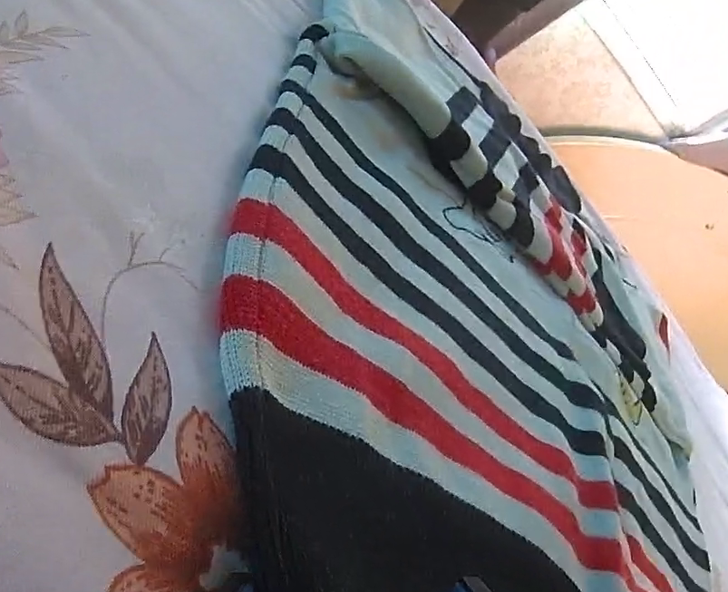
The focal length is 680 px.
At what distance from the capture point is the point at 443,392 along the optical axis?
24.9cm

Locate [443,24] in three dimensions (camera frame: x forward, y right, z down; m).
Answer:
(0.621, 0.076, -0.267)

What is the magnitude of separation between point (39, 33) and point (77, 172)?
2.31 inches

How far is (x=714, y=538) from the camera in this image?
0.52m

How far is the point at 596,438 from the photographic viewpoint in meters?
0.33

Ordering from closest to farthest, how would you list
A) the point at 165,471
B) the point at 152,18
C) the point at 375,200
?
the point at 165,471
the point at 152,18
the point at 375,200

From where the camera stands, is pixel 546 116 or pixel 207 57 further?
pixel 546 116

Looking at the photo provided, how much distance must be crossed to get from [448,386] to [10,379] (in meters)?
0.17

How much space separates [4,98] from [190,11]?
0.13 meters

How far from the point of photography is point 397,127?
363 millimetres

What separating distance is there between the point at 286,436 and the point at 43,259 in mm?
76

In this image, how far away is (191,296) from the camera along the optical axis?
0.18 m

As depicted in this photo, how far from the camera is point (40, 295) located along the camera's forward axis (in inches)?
5.52

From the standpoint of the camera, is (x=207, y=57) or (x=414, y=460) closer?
(x=414, y=460)

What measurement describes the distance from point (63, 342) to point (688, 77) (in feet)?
6.67

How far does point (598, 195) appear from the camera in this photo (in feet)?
6.50

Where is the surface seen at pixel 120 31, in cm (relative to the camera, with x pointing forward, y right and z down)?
(21.8, -8.4, -9.7)

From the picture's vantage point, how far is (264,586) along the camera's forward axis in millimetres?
141

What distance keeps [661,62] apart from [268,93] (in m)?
1.84

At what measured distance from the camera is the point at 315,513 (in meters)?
0.16

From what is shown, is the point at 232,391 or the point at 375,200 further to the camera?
the point at 375,200

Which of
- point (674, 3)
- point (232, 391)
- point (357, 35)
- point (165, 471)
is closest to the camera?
point (165, 471)

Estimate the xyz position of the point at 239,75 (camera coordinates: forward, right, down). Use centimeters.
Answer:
(26.6, -5.0, -9.2)
